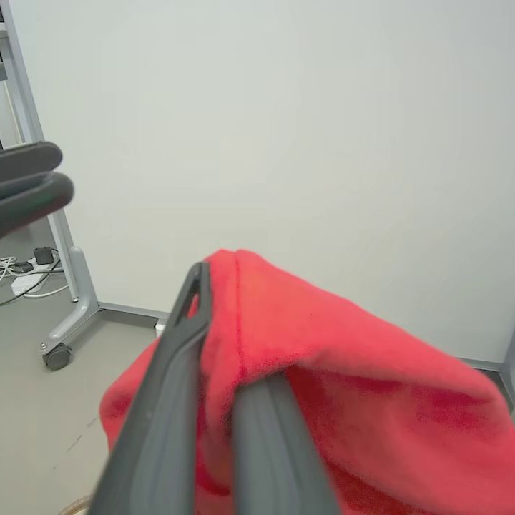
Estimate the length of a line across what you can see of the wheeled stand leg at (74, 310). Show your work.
Physical size ≈ 25.8 cm
Endpoints: (57, 369), (87, 268)
Apparent size = sqrt((87 - 57)^2 + (369 - 268)^2) = 105 px
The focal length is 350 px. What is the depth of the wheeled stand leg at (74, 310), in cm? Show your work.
Depth = focal length * physical size / apparent size = 350 * 25.8 / 105 = 86.0 cm
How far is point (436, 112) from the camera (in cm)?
49.5
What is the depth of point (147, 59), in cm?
61.3
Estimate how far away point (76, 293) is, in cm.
111.4
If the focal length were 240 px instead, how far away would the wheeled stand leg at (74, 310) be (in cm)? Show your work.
Depth = focal length * physical size / apparent size = 240 * 25.8 / 105 = 59.0 cm
